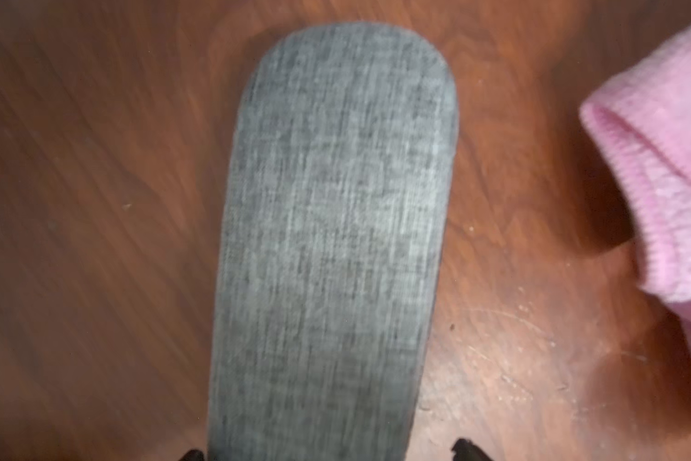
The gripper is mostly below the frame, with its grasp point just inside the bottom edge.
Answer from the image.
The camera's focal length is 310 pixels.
Q: What is the current distance between the fingertips and the dark grey fabric eyeglass case at (330, 237)?
A: About 6.3 cm
